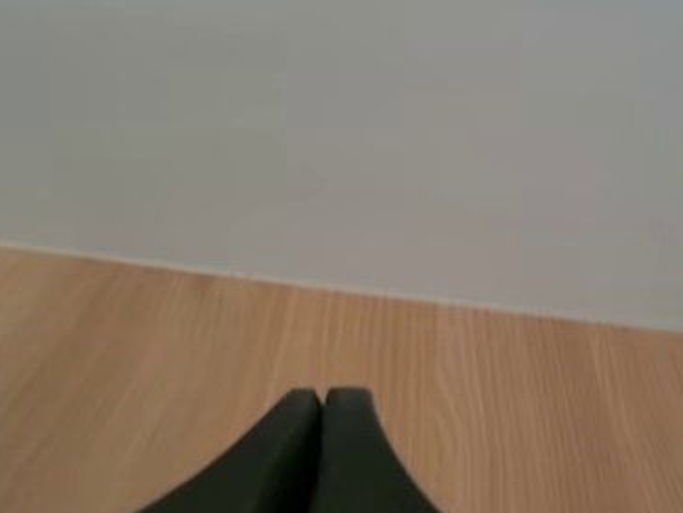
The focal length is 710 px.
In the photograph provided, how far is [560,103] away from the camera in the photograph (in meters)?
0.326

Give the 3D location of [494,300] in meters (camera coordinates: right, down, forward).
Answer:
(0.086, 0.024, 0.392)

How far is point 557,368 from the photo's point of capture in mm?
356

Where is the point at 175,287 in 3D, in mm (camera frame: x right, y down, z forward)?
(-89, 17, 397)

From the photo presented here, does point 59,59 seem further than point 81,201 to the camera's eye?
No

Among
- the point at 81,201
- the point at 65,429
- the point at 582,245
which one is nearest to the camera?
the point at 65,429

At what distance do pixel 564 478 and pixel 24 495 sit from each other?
0.213m

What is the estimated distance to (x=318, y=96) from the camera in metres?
0.342

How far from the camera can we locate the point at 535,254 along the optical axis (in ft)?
1.223

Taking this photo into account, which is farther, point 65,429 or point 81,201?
point 81,201

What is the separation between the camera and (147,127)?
14.37 inches

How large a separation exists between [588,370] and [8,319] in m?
0.291

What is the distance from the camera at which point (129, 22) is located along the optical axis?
0.336 metres

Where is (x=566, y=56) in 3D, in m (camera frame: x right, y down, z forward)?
(0.103, -0.092, 0.313)

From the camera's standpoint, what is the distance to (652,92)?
31.6 centimetres

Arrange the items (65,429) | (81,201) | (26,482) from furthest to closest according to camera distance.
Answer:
1. (81,201)
2. (65,429)
3. (26,482)

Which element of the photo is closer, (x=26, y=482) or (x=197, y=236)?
(x=26, y=482)

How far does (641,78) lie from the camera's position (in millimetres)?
313

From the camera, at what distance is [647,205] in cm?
34.8

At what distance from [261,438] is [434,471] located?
21.7 cm

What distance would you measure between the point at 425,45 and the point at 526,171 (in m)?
0.081

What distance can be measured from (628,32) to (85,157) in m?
0.276

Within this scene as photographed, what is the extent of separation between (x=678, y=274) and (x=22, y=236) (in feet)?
1.187
